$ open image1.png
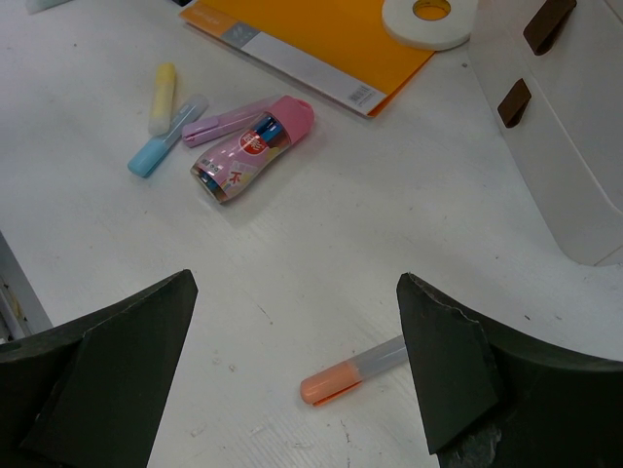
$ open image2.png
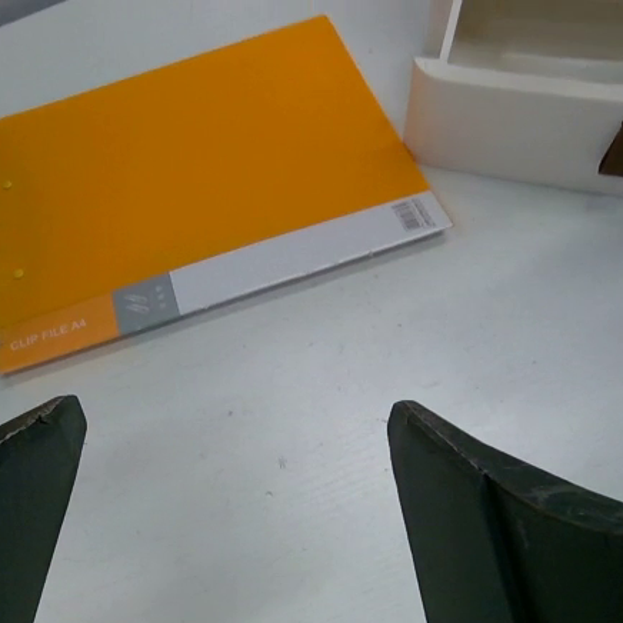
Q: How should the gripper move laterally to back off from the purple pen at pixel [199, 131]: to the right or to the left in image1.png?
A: Right
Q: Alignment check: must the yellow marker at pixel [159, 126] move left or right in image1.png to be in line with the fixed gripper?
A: Right
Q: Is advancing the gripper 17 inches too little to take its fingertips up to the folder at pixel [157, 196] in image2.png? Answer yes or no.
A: No
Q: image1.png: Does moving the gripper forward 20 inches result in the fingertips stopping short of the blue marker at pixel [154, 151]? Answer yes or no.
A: No
